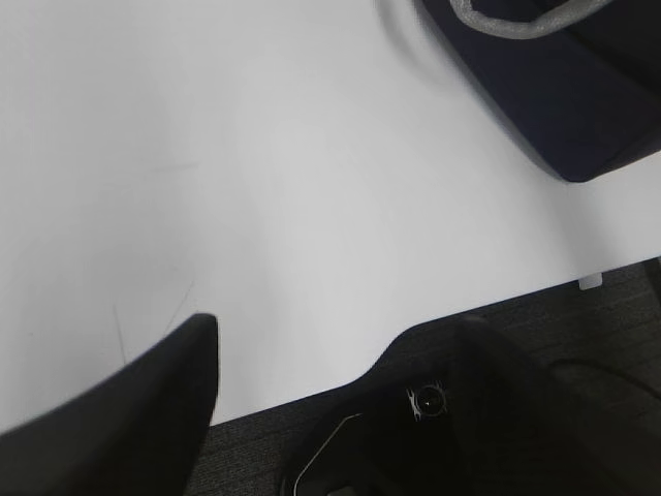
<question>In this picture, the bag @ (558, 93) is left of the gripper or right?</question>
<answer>right</answer>
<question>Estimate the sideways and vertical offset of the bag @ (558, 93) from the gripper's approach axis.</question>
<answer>right: 15.9 centimetres, then up: 3.6 centimetres</answer>
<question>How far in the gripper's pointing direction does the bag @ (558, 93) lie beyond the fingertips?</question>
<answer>28.0 centimetres</answer>
